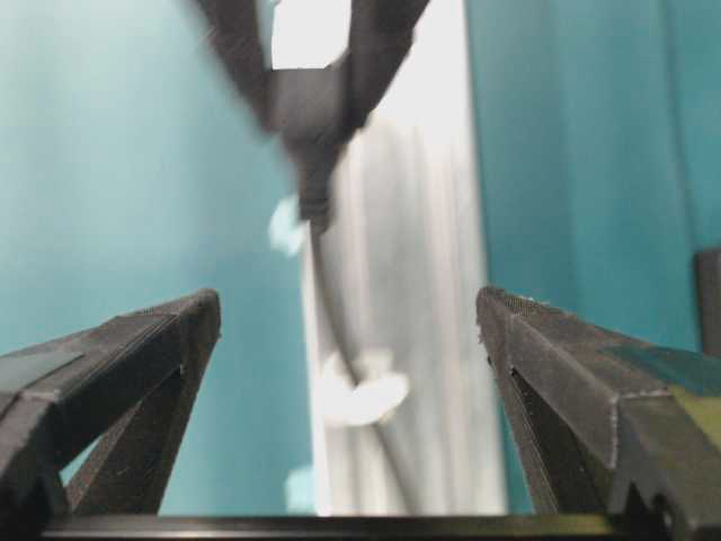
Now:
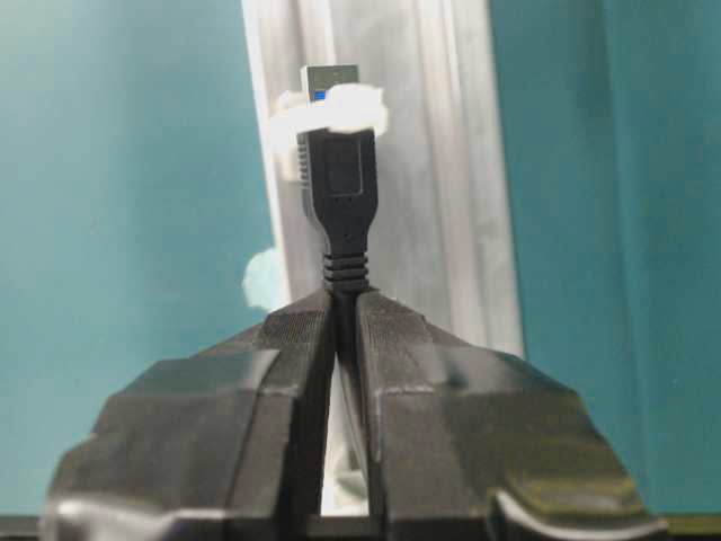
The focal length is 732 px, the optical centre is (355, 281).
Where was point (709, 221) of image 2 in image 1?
[633, 205]
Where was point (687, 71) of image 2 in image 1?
[611, 91]
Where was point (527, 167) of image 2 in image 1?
[487, 156]
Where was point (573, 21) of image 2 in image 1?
[522, 51]
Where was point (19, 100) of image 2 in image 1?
[107, 87]
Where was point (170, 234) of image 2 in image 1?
[209, 191]
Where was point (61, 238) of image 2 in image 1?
[127, 188]
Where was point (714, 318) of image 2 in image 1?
[641, 283]
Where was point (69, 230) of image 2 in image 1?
[133, 183]
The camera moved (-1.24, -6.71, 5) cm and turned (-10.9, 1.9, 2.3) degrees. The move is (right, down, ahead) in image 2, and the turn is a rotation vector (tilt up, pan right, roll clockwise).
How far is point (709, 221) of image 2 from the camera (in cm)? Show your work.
Same point in image 1: (633, 205)
Lens distortion: small
With the camera's turn undone = (633, 205) rotated by (10.9, -1.9, -2.3) degrees = (610, 50)
Disparity in y = 50 - 221 = -171 px
Pixels from centre = 50 - 281 = -231 px
Depth = (focal length * move down - pixels from centre * move ahead) / disparity = (732 * (-6.71) - (-231) * 5) / (-171) = (-4911.72 - (-1155)) / (-171) = -3756.72 / (-171) = 22.0 cm
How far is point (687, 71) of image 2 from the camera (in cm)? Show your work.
Same point in image 1: (611, 91)
Lens distortion: small
With the camera's turn undone = (611, 91) rotated by (10.9, -1.9, -2.3) degrees = (590, -75)
Disparity in y = -75 - 71 = -146 px
Pixels from centre = -75 - 281 = -356 px
Depth = (focal length * move down - pixels from centre * move ahead) / disparity = (732 * (-6.71) - (-356) * 5) / (-146) = (-4911.72 - (-1780)) / (-146) = -3131.72 / (-146) = 21.5 cm
